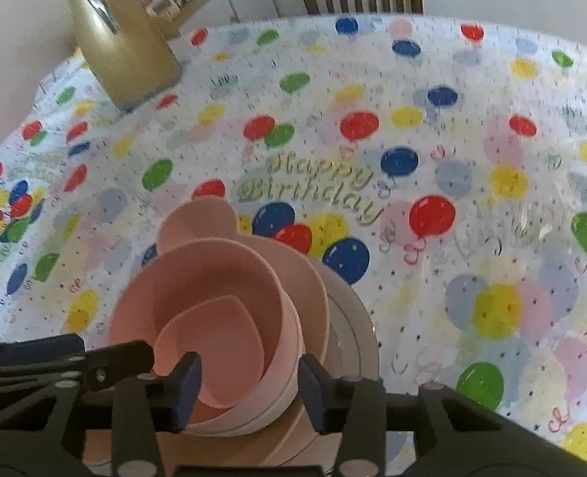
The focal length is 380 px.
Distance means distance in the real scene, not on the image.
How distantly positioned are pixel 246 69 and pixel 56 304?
44.6cm

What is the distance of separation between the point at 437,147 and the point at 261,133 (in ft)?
0.695

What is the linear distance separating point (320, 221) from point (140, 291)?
188 mm

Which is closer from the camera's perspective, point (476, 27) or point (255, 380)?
point (255, 380)

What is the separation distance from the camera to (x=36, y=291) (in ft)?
1.262

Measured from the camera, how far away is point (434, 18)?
21.14 inches

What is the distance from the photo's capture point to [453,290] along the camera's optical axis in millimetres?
288

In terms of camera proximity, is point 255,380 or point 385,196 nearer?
point 255,380

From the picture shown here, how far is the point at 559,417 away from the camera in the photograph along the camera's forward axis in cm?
20.7

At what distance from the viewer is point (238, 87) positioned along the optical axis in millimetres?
535

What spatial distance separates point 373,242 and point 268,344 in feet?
0.529

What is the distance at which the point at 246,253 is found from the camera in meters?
0.210

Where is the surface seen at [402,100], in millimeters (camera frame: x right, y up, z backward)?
(137, 172, -433)

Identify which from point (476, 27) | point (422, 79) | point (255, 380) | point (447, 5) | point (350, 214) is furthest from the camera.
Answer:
point (447, 5)

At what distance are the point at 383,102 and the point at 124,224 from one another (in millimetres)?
351

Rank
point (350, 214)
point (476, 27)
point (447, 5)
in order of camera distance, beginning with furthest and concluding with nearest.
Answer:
point (447, 5), point (476, 27), point (350, 214)

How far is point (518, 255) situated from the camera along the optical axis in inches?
11.37

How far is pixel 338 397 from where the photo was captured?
93mm

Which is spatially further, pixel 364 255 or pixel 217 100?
pixel 217 100

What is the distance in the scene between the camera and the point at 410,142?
389 mm

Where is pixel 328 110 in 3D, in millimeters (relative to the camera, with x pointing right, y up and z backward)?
(45, 158, -446)

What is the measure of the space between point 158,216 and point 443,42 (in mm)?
491

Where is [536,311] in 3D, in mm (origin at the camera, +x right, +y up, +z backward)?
(202, -53, -258)
